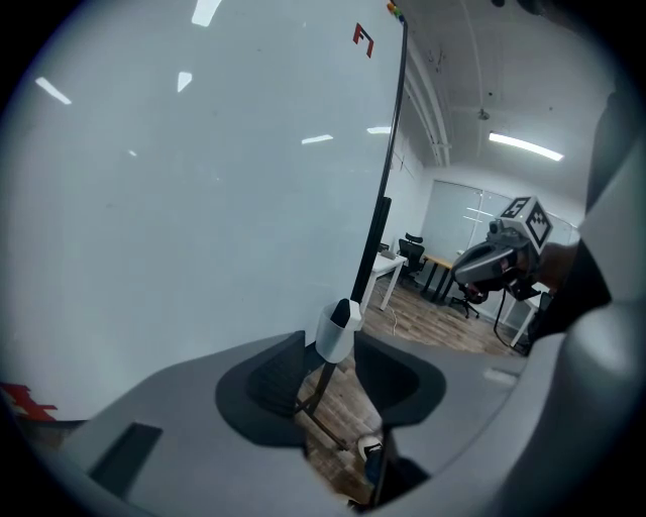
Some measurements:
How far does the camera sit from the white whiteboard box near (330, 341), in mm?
About 249 mm from the camera.
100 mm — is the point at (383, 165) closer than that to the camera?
No
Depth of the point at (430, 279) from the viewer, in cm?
Maybe 259 cm.
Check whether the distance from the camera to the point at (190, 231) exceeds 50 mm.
Yes
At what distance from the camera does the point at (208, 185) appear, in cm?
Roughly 9 cm.
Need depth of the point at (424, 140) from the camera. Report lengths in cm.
That's 236 cm.
